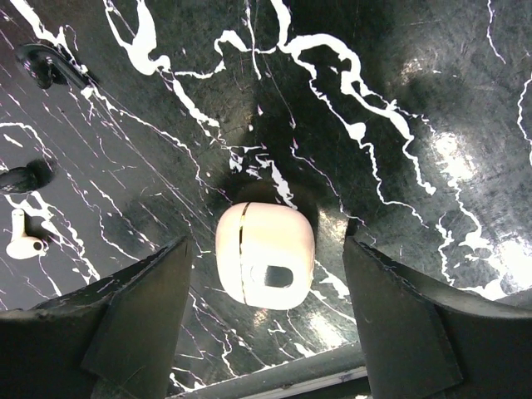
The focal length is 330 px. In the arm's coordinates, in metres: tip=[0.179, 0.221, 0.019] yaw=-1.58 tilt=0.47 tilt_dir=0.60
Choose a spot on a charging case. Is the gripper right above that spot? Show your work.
Charging case: pixel (259, 236)
Going straight down, the gripper lands at: (265, 245)
Error right in the picture ~ 0.001 m
Error up in the picture ~ 0.011 m
Picture right, in the arm's axes = (cos(yaw), sin(yaw)) = (cos(-1.58), sin(-1.58)) = (-0.009, -1.000)
Picture up, in the arm's axes = (-sin(yaw), cos(yaw)) = (1.000, -0.009)
Move = error right * picture right + error up * picture up = 0.001 * (-0.009, -1.000) + 0.011 * (1.000, -0.009) = (0.011, -0.001) m
New position = tip + move = (0.179, 0.221) + (0.011, -0.001) = (0.190, 0.220) m
Distance to move = sqrt(0.011**2 + (-0.001)**2) = 0.011 m
Lined up (within 0.02 m)? 0.011 < 0.02, so yes
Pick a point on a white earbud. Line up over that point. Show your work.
White earbud: pixel (25, 247)
Going straight down, the gripper lands at: (265, 245)
Error right in the picture ~ -0.154 m
Error up in the picture ~ -0.028 m
Picture right, in the arm's axes = (cos(yaw), sin(yaw)) = (cos(-1.58), sin(-1.58)) = (-0.009, -1.000)
Picture up, in the arm's axes = (-sin(yaw), cos(yaw)) = (1.000, -0.009)
Move = error right * picture right + error up * picture up = -0.154 * (-0.009, -1.000) + (-0.028) * (1.000, -0.009) = (-0.027, 0.154) m
New position = tip + move = (0.179, 0.221) + (-0.027, 0.154) = (0.152, 0.375) m
Distance to move = sqrt((-0.027)**2 + 0.154**2) = 0.156 m
Lined up to begin with (within 0.02 m)? 0.156 >= 0.02, so no
